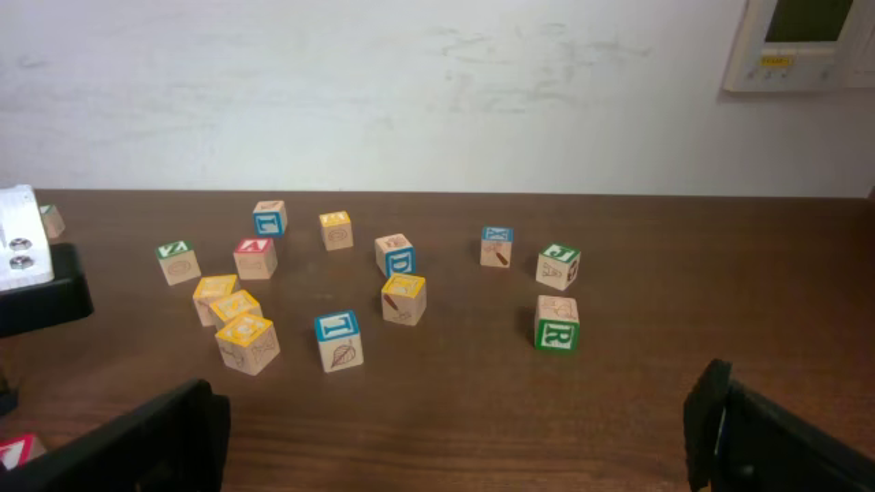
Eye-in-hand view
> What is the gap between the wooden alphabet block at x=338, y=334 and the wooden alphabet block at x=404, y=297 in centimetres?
3.8
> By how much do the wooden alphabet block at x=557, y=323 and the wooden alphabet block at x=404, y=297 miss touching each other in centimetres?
9.3
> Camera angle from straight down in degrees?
60
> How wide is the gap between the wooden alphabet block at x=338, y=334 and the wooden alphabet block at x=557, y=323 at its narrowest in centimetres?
13.2
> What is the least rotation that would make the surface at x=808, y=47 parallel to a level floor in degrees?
90
